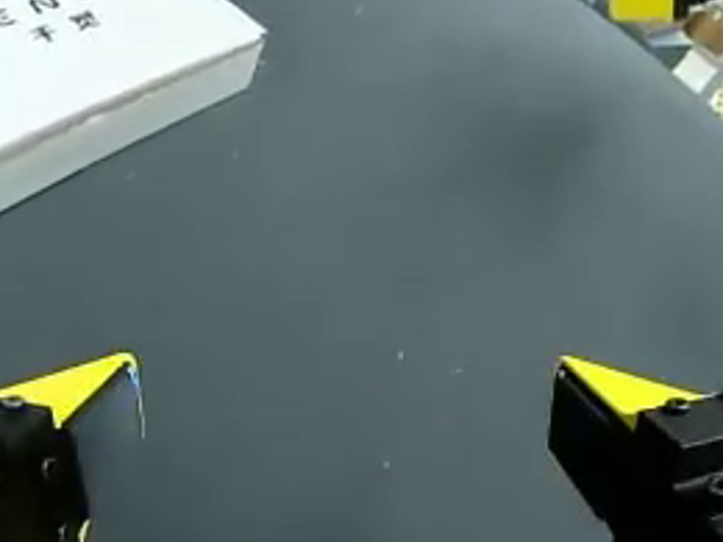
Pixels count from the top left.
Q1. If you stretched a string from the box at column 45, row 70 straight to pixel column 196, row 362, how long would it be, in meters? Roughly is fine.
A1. 0.14 m

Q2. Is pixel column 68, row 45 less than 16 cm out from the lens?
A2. No

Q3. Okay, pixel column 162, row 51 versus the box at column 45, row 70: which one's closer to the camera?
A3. The box at column 45, row 70

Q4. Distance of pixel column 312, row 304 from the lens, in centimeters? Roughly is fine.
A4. 26 cm

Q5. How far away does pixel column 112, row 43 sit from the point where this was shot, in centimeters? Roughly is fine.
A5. 25 cm

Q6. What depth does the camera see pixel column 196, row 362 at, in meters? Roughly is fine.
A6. 0.23 m

